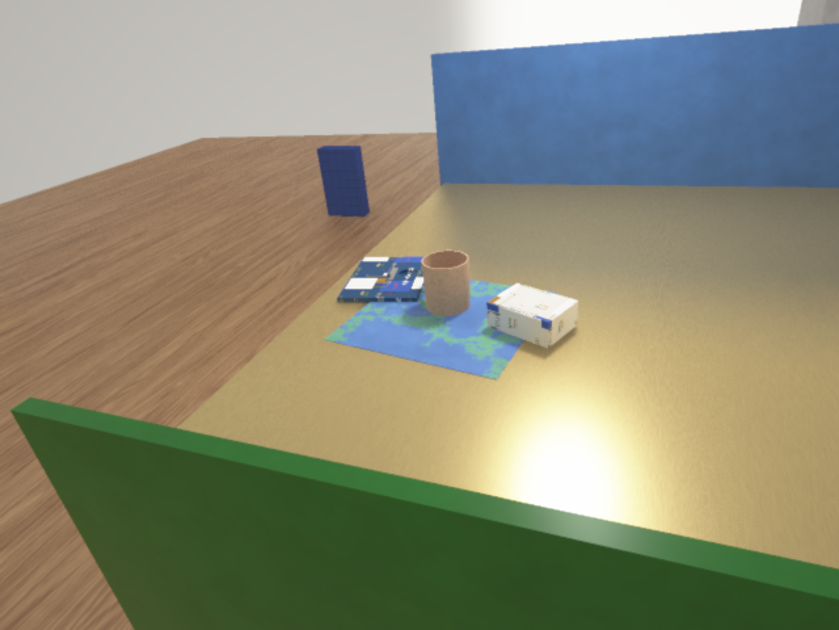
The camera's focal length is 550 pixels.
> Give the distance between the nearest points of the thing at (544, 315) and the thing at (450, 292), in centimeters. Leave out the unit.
5.8
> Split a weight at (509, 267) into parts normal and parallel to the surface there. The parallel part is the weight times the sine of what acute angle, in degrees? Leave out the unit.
0
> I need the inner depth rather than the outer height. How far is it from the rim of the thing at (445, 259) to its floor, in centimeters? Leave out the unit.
7.9
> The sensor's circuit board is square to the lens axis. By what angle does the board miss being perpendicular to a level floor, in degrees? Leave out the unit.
29
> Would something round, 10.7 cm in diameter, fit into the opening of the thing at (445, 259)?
no
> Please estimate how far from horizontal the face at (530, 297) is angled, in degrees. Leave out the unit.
0
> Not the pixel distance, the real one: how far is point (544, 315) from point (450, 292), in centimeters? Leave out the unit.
15.8
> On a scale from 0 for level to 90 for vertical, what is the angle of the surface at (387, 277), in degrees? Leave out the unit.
0
